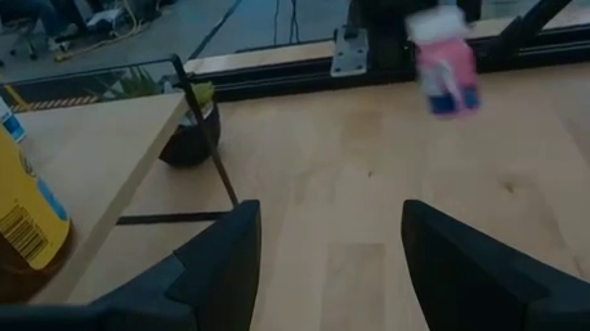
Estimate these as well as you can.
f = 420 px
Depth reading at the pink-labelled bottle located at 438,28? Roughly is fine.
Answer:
0.31 meters.
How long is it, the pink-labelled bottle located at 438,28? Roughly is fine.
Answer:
0.08 meters.
